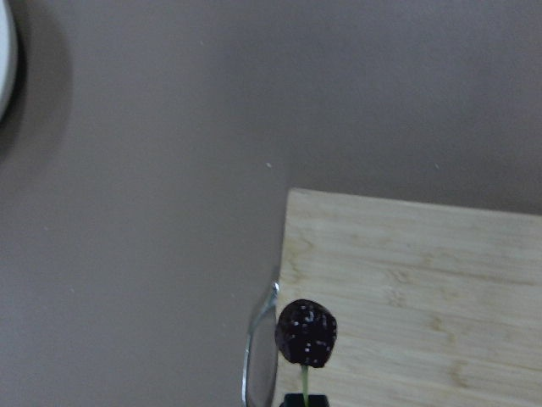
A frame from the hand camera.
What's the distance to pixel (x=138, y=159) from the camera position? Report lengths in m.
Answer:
Somewhere near 0.296 m.
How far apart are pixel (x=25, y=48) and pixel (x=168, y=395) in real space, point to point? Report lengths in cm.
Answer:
That's roughly 29.6 cm.
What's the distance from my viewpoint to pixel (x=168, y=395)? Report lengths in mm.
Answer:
It's about 287 mm away.
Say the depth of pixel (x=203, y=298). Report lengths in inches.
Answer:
The camera is 11.1 in from pixel (x=203, y=298).
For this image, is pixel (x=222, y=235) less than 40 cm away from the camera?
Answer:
yes
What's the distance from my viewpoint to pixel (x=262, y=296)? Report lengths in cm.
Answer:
Roughly 27.3 cm.
